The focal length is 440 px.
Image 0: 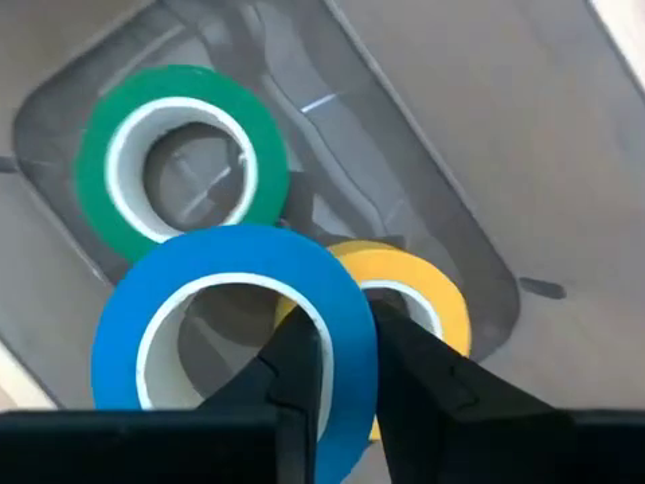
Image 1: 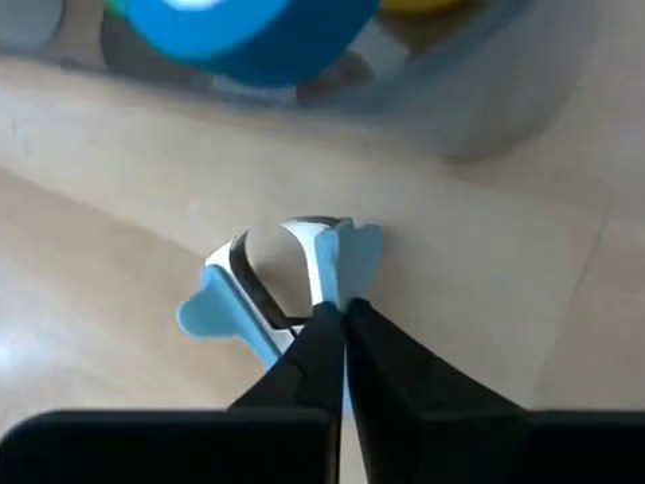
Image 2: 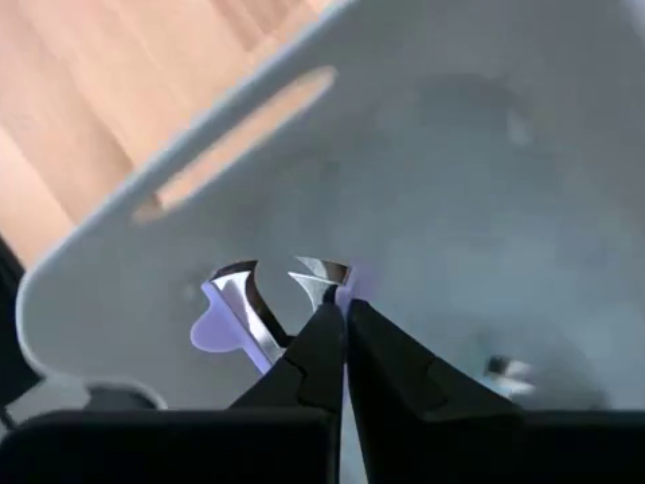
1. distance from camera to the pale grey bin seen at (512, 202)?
144 millimetres.
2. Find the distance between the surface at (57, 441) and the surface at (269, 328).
90 millimetres.
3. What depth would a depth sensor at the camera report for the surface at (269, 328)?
122 millimetres.
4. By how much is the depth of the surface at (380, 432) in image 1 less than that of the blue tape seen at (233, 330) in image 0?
86 millimetres.
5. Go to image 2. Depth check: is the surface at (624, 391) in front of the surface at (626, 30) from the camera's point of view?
No.
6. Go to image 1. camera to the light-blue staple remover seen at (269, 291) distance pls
145 millimetres.
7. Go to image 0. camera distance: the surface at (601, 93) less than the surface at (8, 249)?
No.
